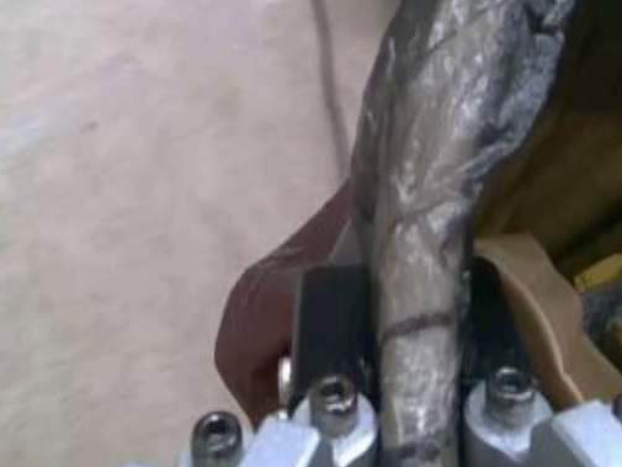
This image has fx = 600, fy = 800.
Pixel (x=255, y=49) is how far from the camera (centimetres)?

About 67.7 cm

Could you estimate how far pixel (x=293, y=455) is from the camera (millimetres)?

About 87 mm

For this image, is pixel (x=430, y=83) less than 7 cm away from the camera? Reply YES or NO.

NO

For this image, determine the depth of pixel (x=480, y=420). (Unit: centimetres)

About 9.9 cm

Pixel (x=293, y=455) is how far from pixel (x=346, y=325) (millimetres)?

About 30 mm

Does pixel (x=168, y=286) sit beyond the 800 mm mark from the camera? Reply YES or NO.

NO

